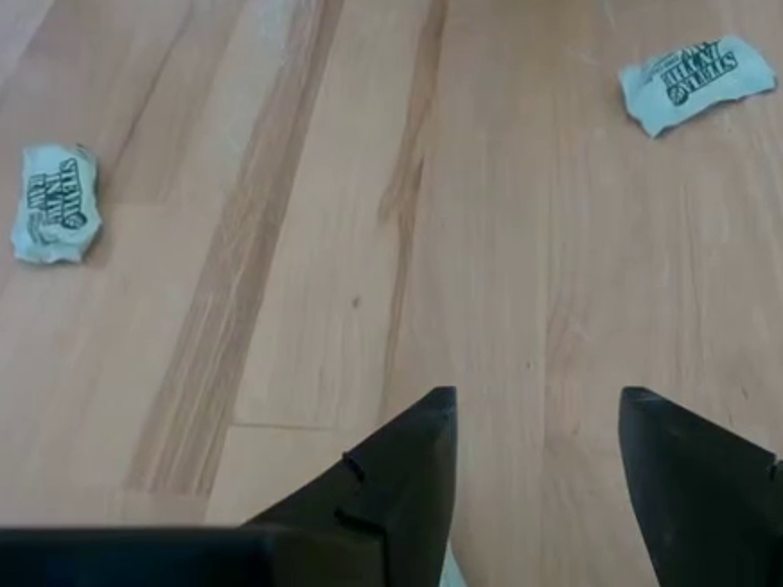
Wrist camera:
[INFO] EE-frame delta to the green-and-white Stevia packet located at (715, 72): 7.6 centimeters to the right, 6.3 centimeters up, 13.6 centimeters forward.
